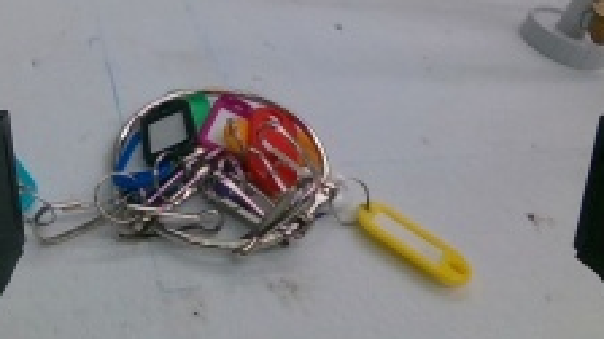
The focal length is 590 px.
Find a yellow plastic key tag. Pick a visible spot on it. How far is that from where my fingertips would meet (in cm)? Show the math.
Where the fingertips would meet: pixel (290, 143), depth ≈ 11.4 cm
Yellow plastic key tag: pixel (435, 259), depth ≈ 22.3 cm
Ahead = object depth - fingertip depth = 22.3 - 11.4 = 10.9 cm
Right of the fingertips ≈ 6.5 cm
Down from the fingertips ≈ 5.2 cm
Straight-line distance = √(ahead² + right² + down²) = √(10.9² + 6.5² + 5.2²) = 13.7 cm
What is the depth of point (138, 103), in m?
0.259
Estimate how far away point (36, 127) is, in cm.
23.3
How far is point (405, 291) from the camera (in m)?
0.209
